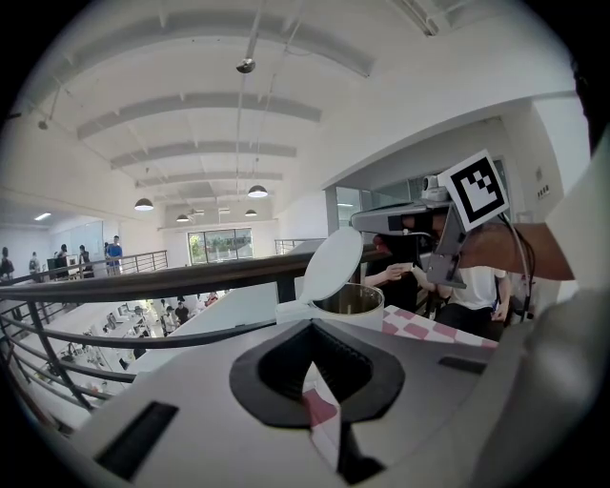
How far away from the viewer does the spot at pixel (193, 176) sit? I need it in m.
3.82
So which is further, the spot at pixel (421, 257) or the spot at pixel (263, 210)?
spot at pixel (263, 210)
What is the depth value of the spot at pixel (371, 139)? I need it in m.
1.69
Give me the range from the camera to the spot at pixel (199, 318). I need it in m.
1.54
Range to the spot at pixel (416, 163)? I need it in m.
2.51
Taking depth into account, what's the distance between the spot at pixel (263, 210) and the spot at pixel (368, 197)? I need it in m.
4.17
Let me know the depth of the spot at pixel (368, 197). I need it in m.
4.10
